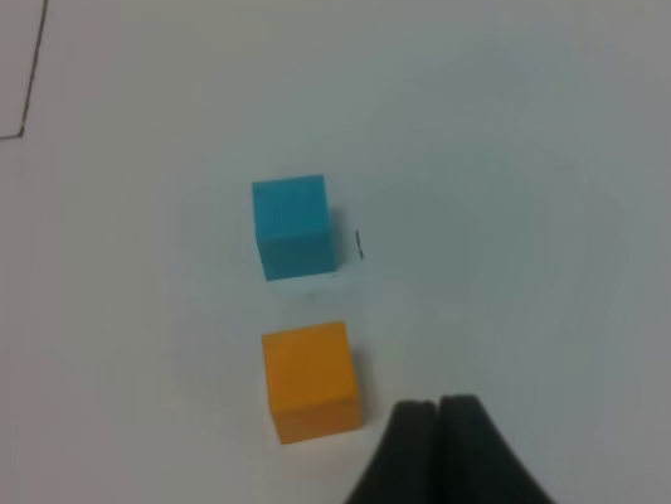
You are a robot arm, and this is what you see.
Give the lateral move that would center the gripper on the orange cube at (311, 381).
Answer: Should be 1.8 inches to the left.
How big is the sideways gap from the hand to the blue cube at (292, 217), and which way?
Answer: For the blue cube at (292, 217): 2.4 inches to the left.
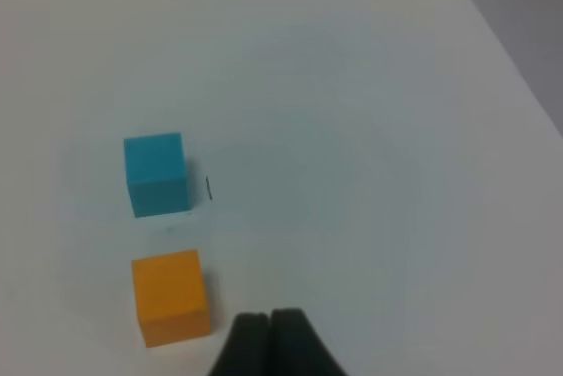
Give the lateral move that would center the gripper on the blue cube at (154, 157).
Answer: Should be 2.4 inches to the left.
How big is the sideways gap from the hand to the orange cube at (172, 302), and which way?
Answer: For the orange cube at (172, 302): 1.7 inches to the left.
